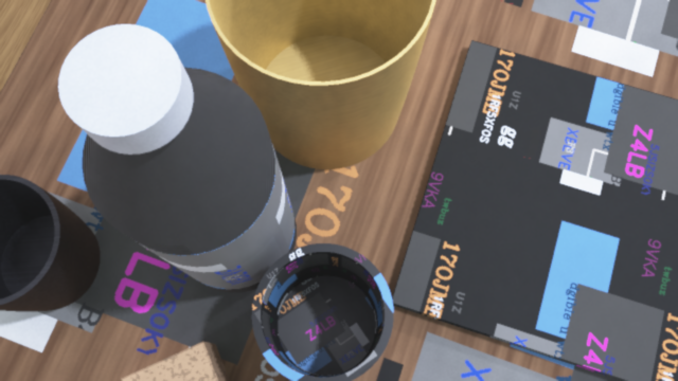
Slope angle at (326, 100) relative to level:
89°
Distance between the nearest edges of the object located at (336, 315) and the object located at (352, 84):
5.0cm
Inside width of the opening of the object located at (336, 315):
4.9cm
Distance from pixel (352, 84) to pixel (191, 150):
7.6cm
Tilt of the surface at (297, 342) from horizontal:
0°
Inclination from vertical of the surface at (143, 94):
90°
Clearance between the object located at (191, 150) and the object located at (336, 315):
0.7cm
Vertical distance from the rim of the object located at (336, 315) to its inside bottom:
6.4cm
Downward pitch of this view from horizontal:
74°
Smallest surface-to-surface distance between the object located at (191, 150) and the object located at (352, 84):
1.2cm
